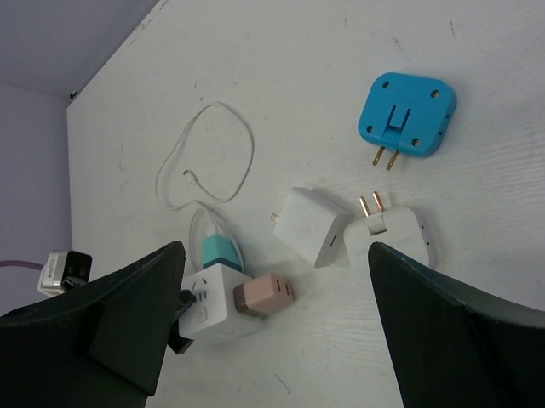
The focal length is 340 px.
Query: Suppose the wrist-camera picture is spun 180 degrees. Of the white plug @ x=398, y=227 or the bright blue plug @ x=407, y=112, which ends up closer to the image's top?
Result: the white plug
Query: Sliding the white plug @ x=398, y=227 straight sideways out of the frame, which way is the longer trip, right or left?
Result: left
